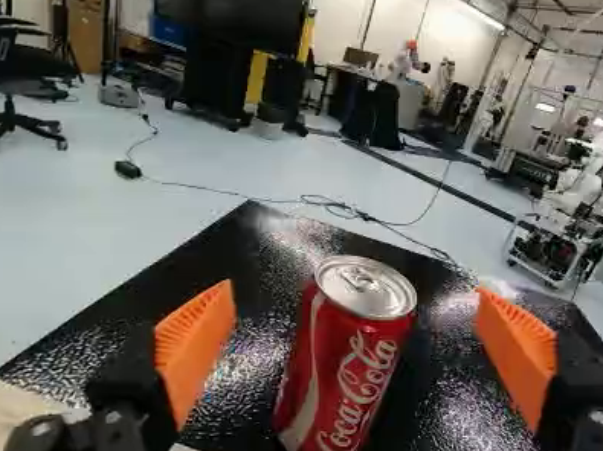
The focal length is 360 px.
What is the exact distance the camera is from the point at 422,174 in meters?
4.635

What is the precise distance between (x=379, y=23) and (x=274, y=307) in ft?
24.901

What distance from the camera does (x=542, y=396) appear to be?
114mm

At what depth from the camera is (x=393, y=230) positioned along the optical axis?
2.647 metres

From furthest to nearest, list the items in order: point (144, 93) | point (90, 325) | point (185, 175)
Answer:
point (144, 93)
point (185, 175)
point (90, 325)

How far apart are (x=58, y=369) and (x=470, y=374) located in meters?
0.298

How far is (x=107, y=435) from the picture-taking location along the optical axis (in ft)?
0.370

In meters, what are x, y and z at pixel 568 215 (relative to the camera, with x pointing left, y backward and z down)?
(-1.831, -2.277, -0.066)

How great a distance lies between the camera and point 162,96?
506.7 centimetres

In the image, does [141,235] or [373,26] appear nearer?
[141,235]

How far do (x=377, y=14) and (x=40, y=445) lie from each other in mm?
7745

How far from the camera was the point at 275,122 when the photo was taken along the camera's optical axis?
425.8 cm

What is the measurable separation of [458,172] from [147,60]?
15.412 ft

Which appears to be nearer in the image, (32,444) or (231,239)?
(32,444)

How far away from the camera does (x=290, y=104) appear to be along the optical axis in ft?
15.261

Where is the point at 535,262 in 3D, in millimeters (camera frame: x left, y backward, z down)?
(-1701, -2463, 279)

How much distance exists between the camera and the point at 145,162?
279.7 cm
